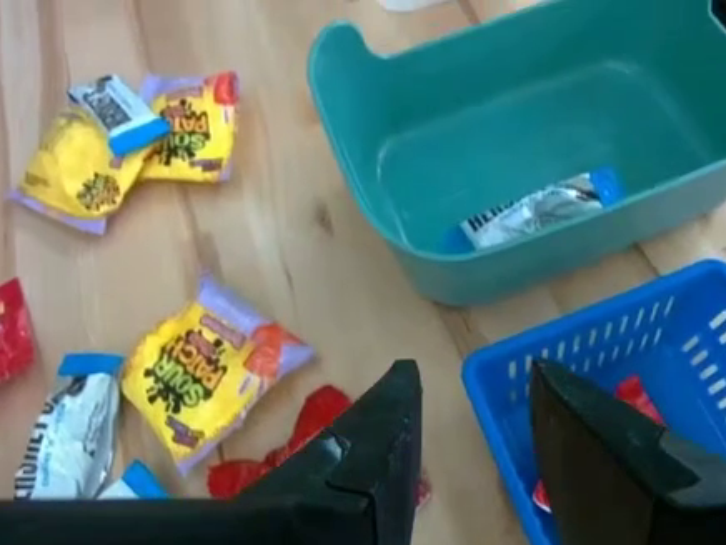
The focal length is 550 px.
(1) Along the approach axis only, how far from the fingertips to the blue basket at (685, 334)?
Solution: Around 12.2 cm.
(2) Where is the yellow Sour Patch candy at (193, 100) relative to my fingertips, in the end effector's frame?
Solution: Left 15.6 cm, then up 5.3 cm, then forward 24.4 cm.
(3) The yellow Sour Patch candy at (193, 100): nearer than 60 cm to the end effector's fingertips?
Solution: Yes.
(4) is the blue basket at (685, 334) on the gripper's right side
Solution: Yes.
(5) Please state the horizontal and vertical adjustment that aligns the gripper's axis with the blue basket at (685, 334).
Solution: Right 9.8 cm, then down 4.3 cm.
